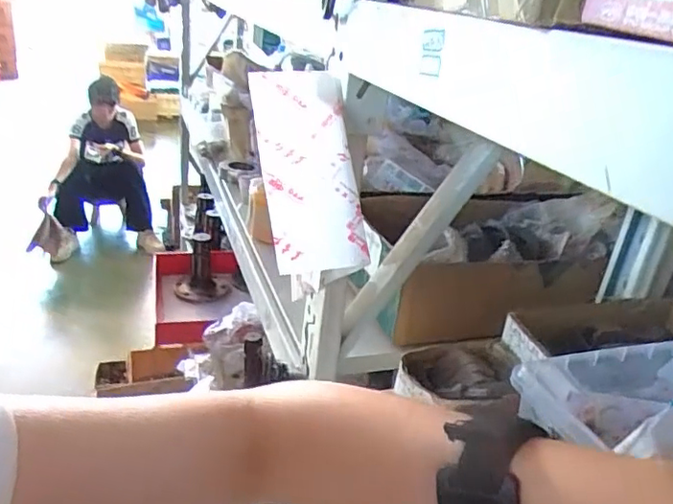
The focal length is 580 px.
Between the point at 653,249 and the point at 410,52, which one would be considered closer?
the point at 410,52

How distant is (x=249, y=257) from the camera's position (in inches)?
33.14

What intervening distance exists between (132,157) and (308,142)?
8.154ft

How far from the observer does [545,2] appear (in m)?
0.220

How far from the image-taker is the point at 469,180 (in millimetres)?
531

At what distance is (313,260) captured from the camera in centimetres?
40.4

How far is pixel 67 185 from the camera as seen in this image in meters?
2.631

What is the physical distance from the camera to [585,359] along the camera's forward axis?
0.475m

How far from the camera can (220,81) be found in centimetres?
111.4

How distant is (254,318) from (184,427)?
89.8 cm

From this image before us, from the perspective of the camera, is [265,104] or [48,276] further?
[48,276]

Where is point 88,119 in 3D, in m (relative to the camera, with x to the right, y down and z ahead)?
(-1.095, -0.587, 2.550)

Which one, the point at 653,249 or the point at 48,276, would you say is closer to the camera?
the point at 653,249

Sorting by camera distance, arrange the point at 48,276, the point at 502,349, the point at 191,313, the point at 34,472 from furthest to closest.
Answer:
the point at 48,276 > the point at 191,313 > the point at 502,349 > the point at 34,472

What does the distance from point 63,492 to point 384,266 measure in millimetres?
370

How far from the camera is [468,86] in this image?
40.0 cm

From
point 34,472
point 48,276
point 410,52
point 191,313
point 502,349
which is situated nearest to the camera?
point 34,472

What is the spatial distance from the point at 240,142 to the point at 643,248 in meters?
0.879

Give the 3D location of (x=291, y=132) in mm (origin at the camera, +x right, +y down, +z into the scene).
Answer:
(-33, -88, 424)

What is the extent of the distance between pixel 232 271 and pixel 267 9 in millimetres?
882

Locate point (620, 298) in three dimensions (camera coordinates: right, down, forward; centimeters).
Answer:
(32.9, 5.4, 66.9)

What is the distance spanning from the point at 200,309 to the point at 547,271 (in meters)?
0.850

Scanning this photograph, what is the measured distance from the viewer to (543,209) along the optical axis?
0.804 m
